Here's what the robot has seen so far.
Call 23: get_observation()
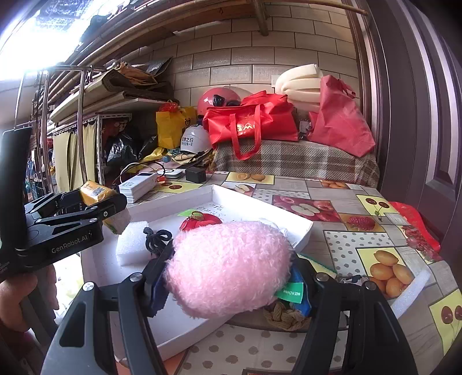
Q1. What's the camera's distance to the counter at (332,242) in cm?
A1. 26.8 cm

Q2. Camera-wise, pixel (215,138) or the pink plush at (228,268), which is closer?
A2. the pink plush at (228,268)

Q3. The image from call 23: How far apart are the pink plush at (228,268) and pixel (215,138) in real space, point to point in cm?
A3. 72.7 cm

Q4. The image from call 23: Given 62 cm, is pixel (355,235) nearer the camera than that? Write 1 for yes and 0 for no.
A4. 1

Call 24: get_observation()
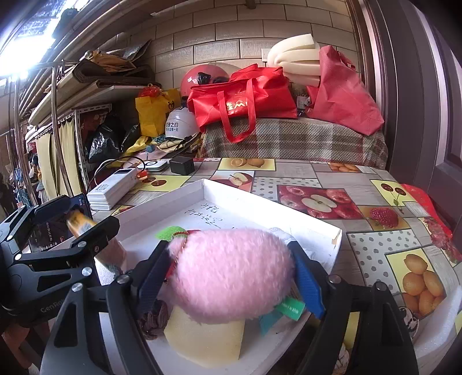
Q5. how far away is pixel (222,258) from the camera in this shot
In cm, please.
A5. 8.9 cm

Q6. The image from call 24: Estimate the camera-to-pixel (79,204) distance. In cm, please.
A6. 22.5 cm

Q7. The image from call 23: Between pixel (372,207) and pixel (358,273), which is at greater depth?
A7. pixel (372,207)

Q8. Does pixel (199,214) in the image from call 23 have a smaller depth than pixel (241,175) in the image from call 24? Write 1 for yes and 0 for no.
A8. 1

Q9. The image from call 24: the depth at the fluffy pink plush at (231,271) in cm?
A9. 8.4 cm

